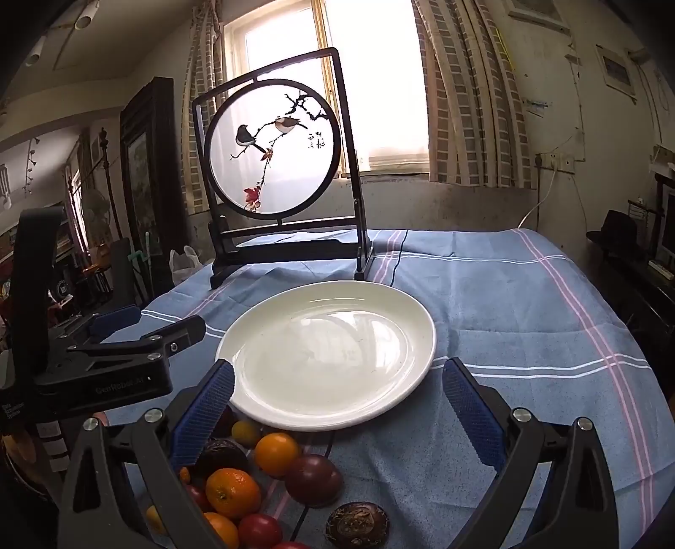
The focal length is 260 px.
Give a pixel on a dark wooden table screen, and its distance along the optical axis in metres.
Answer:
(279,169), 0.469 metres

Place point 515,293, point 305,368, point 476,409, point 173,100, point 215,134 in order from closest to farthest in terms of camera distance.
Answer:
point 476,409, point 305,368, point 515,293, point 215,134, point 173,100

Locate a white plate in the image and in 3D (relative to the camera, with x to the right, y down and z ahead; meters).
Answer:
[329, 355], at (-0.012, 0.080, 0.300)

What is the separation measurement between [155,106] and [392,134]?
1.45 meters

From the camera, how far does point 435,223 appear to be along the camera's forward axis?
42.94 inches

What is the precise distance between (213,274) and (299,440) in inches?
18.44

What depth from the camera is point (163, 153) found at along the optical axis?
1.18 metres

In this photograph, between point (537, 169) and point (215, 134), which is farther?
point (537, 169)

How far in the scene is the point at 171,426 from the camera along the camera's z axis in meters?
0.06

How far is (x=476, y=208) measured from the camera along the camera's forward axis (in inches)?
38.95

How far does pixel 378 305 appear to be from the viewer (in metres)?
0.36

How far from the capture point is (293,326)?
0.36 meters

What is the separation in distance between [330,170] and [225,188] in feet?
0.77

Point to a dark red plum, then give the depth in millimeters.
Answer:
(314, 478), 142 millimeters

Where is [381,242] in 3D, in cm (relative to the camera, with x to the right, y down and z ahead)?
(10.1, -10.9, 61.4)

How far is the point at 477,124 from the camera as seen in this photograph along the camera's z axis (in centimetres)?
70.0

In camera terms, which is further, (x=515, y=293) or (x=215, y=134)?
(x=215, y=134)

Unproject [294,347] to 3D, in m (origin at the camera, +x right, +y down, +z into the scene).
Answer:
(-0.057, 0.076, 0.320)

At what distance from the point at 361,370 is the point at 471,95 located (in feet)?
3.21

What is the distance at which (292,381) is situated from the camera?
26.8 centimetres
